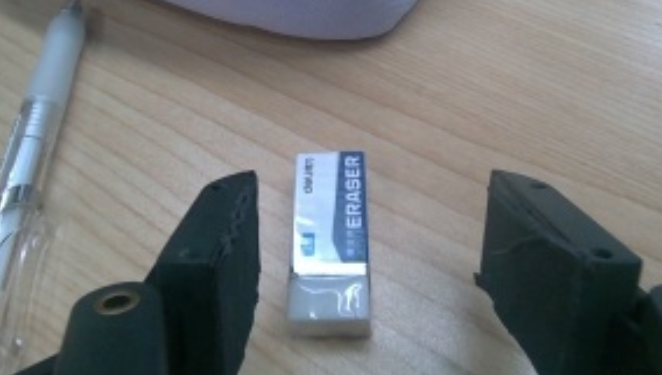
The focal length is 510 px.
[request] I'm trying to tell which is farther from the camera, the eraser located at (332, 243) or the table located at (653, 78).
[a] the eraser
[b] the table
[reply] b
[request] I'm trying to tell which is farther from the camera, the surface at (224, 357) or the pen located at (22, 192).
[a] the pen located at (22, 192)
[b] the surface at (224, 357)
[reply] a
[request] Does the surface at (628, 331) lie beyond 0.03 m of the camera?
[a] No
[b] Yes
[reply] b
